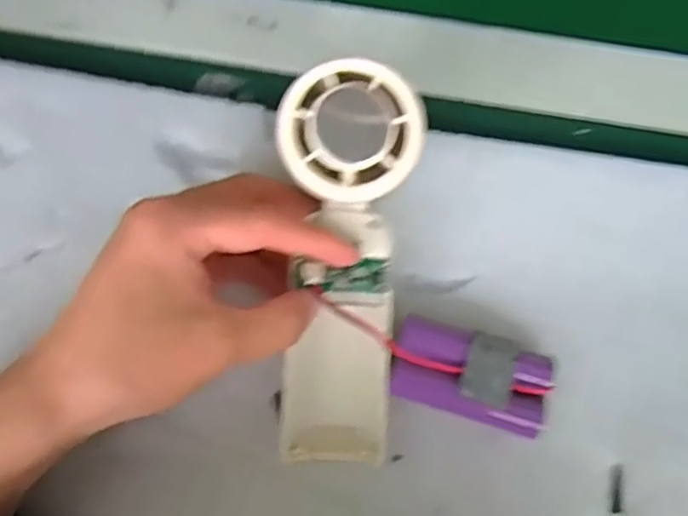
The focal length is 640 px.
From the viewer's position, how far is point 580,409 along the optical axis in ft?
0.940

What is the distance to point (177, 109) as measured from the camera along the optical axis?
32.1 cm

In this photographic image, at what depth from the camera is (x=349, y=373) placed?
0.970 ft

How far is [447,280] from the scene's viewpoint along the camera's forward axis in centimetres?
29.3

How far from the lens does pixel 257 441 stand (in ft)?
0.905

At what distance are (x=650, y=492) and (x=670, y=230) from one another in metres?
0.114

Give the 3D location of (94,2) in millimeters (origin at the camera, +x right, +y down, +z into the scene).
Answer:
(-133, -136, 343)

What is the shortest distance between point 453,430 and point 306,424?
0.066 metres

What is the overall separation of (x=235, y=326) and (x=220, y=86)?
14.5 cm

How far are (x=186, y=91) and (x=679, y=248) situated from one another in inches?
9.58

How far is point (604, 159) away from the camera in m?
0.293

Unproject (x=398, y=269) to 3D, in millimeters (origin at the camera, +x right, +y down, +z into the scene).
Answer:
(24, 5, 290)

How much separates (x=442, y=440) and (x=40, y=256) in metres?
0.203

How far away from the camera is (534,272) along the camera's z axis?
293 millimetres

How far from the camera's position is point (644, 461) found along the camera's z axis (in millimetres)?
278

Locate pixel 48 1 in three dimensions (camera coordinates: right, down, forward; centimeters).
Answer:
(-15.9, -13.8, 34.7)

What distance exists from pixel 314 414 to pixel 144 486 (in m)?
0.078

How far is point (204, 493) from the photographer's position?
0.274 metres
